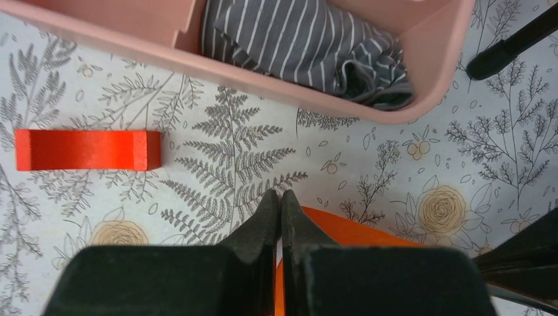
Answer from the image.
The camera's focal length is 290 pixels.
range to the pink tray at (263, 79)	11 centimetres.
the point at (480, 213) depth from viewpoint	22 centimetres.
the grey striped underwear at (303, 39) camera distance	13 centimetres.
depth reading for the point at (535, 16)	21 centimetres.
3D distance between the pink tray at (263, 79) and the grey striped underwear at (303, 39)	4 centimetres.
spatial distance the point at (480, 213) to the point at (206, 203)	21 centimetres.
